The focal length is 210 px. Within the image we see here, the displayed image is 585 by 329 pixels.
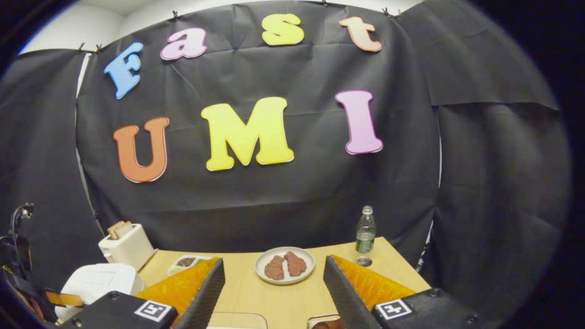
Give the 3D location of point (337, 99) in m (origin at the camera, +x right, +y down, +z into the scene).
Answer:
(0.197, -0.320, 0.815)

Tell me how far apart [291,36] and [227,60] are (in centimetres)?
33.9

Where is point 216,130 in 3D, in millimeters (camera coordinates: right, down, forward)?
(-305, -162, 768)

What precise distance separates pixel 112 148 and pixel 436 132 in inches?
62.41

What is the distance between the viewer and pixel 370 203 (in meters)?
0.84

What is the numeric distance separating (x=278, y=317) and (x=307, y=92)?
0.91 meters

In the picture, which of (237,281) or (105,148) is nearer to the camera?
(237,281)

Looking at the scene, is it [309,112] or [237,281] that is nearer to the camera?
[237,281]

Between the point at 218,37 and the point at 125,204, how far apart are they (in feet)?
3.31

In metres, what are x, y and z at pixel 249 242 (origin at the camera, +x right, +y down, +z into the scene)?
(-0.180, 0.375, 0.778)

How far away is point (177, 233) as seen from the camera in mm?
734

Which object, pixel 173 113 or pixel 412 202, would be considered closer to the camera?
pixel 173 113

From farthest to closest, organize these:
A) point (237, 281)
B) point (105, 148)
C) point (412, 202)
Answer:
point (412, 202) > point (105, 148) > point (237, 281)

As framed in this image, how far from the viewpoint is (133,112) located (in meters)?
0.67

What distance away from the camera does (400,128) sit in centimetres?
83.6

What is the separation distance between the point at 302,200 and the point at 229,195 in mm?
297

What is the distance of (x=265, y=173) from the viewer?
0.79 metres

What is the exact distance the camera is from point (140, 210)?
2.281ft

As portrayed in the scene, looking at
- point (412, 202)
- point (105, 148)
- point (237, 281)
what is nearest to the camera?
point (237, 281)

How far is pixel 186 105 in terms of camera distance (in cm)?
73.7

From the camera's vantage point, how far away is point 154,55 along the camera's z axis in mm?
669

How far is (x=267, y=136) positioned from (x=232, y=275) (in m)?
0.60

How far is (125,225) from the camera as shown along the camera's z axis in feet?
1.74
